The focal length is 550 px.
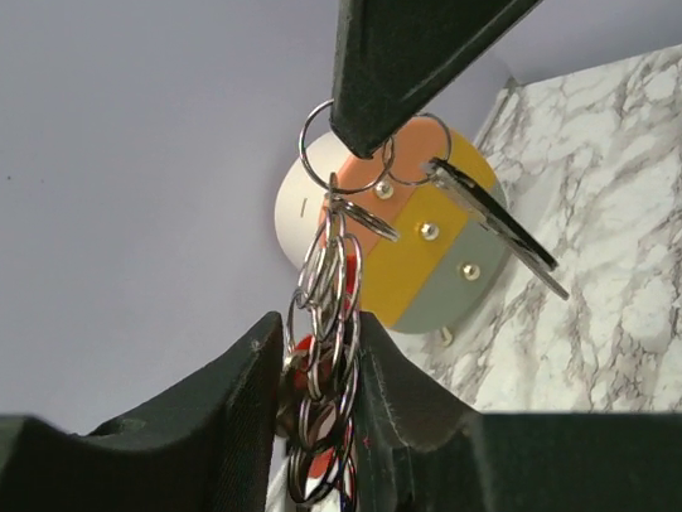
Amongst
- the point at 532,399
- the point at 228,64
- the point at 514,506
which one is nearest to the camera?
the point at 514,506

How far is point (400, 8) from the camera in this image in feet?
0.40

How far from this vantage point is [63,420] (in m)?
0.61

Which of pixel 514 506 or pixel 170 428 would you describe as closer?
pixel 514 506

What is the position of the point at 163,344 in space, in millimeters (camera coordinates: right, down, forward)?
(-219, 110, 672)

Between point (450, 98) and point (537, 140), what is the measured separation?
178 mm

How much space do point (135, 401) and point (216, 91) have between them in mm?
394

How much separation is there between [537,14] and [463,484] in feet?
3.08

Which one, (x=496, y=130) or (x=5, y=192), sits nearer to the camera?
(x=5, y=192)

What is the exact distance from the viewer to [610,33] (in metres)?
0.79

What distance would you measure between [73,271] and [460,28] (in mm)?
589

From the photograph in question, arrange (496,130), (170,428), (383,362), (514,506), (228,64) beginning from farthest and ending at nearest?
1. (496,130)
2. (228,64)
3. (383,362)
4. (170,428)
5. (514,506)

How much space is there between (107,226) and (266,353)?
0.57 meters

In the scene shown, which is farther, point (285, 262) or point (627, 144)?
point (285, 262)

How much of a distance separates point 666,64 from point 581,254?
0.29 m

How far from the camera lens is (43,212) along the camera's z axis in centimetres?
58.8

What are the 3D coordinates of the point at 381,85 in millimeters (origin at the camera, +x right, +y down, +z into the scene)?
(9, -38, 123)

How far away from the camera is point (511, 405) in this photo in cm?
55.7

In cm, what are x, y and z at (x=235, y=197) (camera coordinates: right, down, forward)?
(-13.7, -7.6, 70.8)

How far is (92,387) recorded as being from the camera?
2.074 feet

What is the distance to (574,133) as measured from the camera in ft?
2.43

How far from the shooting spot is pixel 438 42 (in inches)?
4.85

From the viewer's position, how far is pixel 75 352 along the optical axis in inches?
24.36
